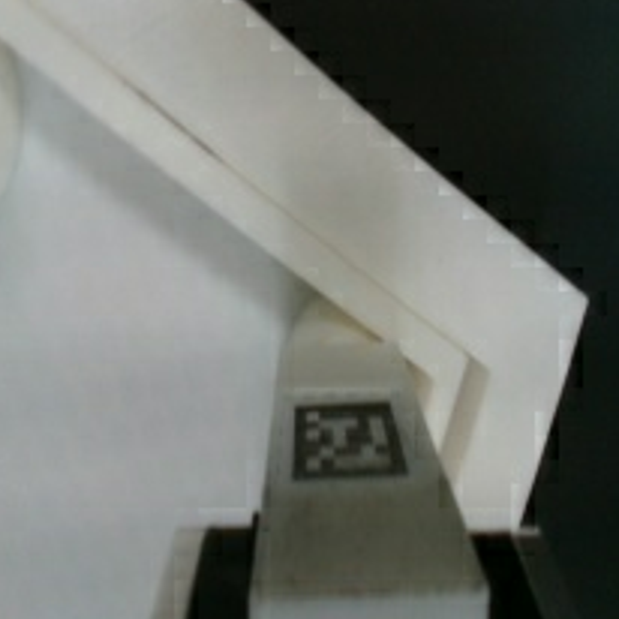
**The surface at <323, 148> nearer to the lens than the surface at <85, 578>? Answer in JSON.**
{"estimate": true}

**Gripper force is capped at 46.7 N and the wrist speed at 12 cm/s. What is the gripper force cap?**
46.7 N

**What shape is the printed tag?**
Roughly square

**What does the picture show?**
A close view of a pale, tapered piece bearing a black-and-white tag, beside the corner of an angled white frame, with a dark area beyond.

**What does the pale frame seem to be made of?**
Probably plastic

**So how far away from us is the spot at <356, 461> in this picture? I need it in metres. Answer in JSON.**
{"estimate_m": 0.075}

